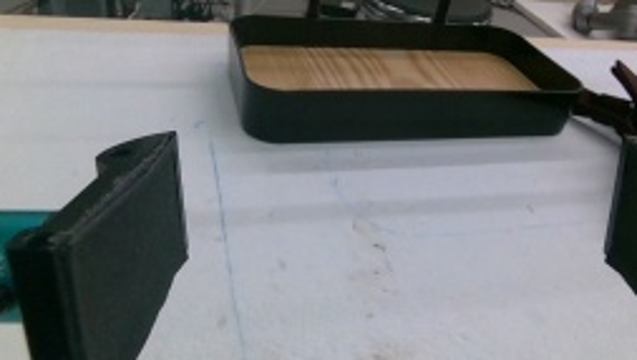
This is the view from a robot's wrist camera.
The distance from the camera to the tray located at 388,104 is 277 mm.
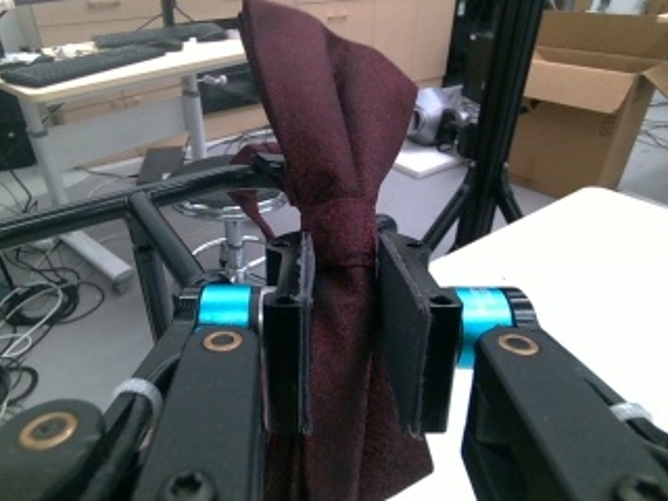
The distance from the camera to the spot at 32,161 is 2170 mm.
